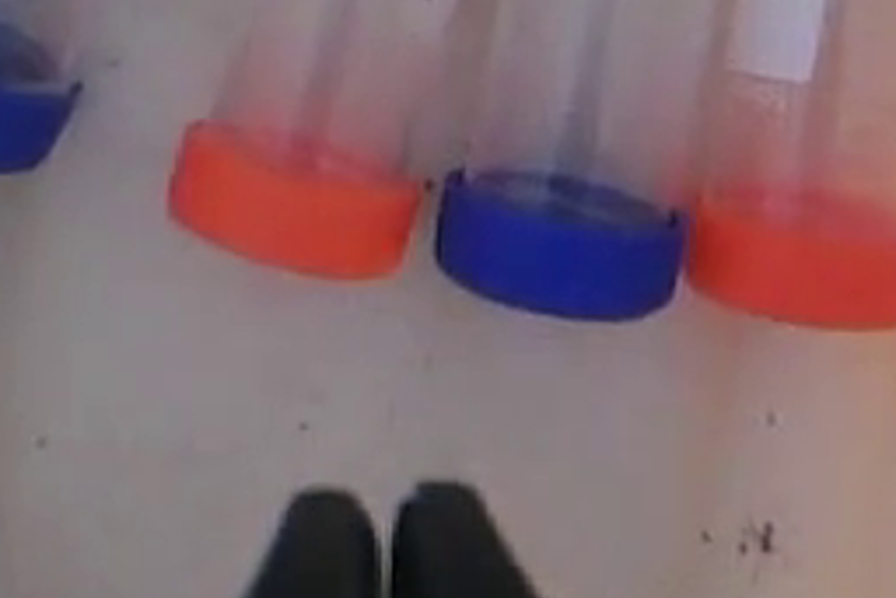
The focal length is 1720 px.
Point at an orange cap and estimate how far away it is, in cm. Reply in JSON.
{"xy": [320, 215], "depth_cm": 22.7}
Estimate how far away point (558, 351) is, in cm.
26.3
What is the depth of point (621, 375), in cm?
26.4
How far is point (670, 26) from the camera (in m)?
0.250
